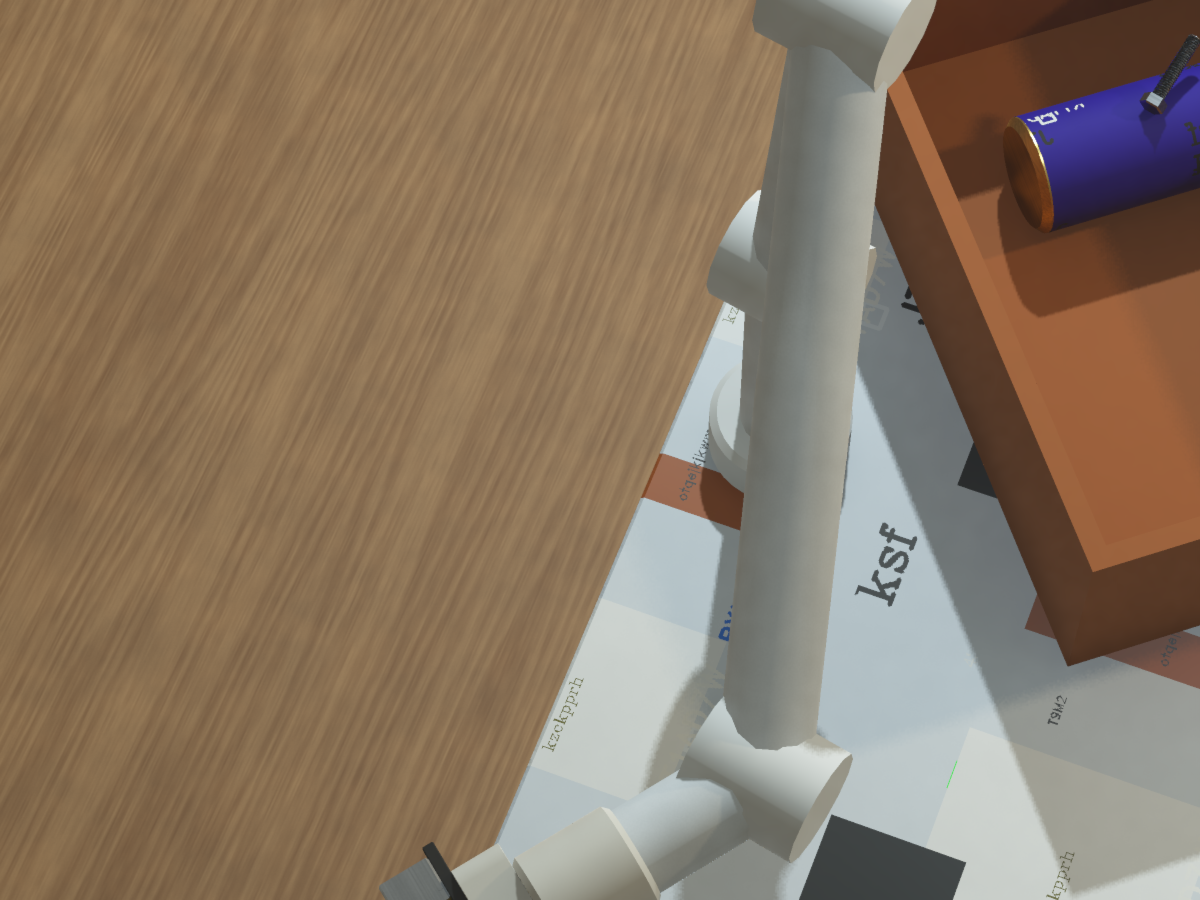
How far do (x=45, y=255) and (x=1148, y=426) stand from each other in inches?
46.32

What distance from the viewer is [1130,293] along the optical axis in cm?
200.5

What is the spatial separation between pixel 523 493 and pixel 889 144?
87.3cm

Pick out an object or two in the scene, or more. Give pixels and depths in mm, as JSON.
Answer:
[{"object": "bolt", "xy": [1169, 77], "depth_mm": 1973}]

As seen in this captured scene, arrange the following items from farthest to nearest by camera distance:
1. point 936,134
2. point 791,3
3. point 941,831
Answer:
point 936,134
point 941,831
point 791,3

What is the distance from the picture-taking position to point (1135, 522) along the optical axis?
1.94 meters

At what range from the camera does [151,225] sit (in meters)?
2.89

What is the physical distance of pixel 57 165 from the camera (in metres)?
2.92

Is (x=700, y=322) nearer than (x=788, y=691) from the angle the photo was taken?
No

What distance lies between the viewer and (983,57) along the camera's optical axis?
2.07m

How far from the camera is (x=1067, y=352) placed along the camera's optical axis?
1989 mm

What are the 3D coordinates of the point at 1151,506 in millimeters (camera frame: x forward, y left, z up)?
(1948, -294, -30)

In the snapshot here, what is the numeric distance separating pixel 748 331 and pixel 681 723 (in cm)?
21.3

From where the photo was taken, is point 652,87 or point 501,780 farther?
point 652,87

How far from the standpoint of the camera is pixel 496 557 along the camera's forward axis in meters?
2.76

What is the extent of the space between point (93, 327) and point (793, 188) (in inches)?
51.30

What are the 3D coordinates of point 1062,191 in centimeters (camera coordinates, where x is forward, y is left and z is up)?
(197.2, -25.0, 14.0)

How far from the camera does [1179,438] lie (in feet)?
6.45
